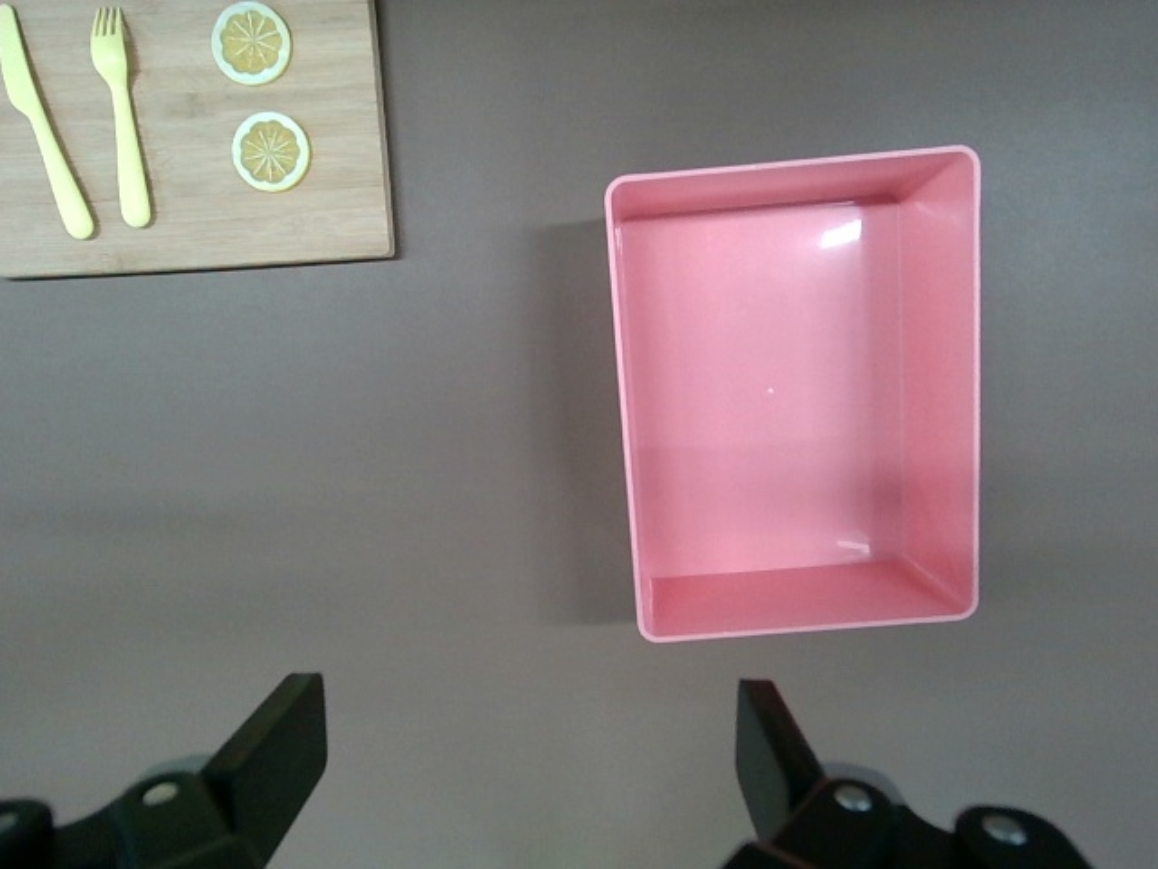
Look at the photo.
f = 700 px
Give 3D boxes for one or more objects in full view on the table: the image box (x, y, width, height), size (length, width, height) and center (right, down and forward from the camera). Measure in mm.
pink plastic bin: [606, 147, 373, 494]; [319, 240, 91]; [152, -26, 518] mm

